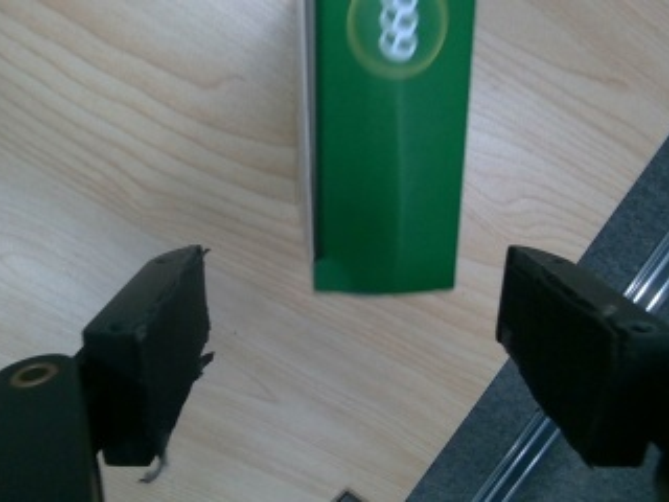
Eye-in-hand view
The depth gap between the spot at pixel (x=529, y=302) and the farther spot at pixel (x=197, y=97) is 112 mm.
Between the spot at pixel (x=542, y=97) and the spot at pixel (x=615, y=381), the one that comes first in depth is the spot at pixel (x=615, y=381).
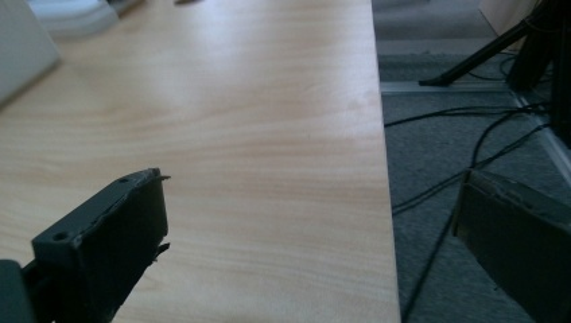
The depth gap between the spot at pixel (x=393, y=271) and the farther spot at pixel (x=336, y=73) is 112 mm.
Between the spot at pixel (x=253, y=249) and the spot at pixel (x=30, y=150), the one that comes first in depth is the spot at pixel (x=253, y=249).
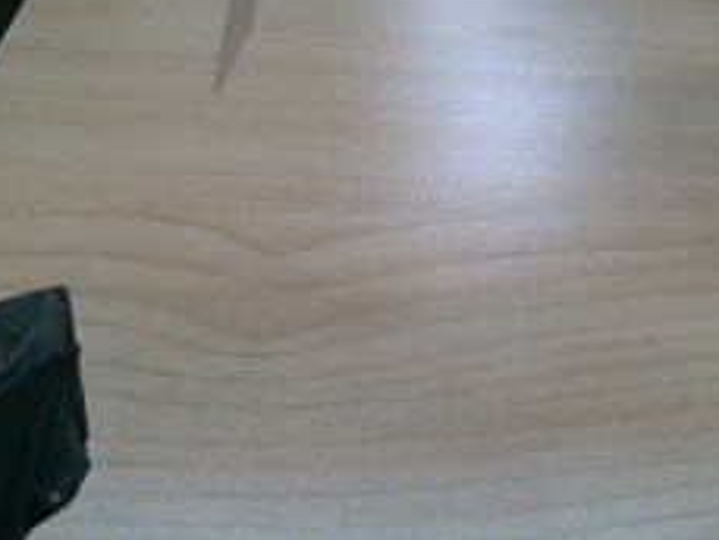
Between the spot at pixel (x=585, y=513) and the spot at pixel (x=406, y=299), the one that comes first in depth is the spot at pixel (x=585, y=513).
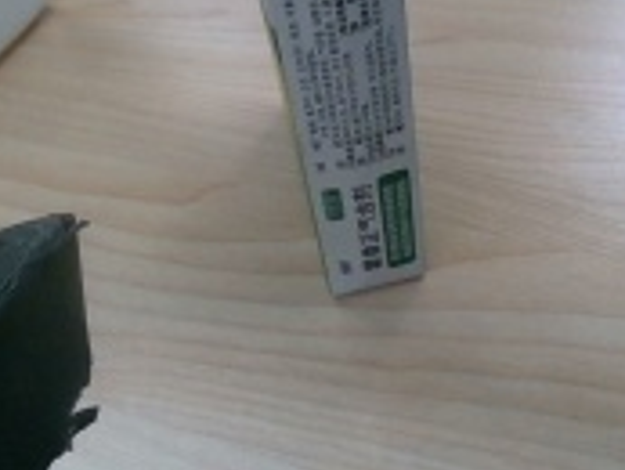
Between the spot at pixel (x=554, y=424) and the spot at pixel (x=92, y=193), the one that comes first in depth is the spot at pixel (x=554, y=424).
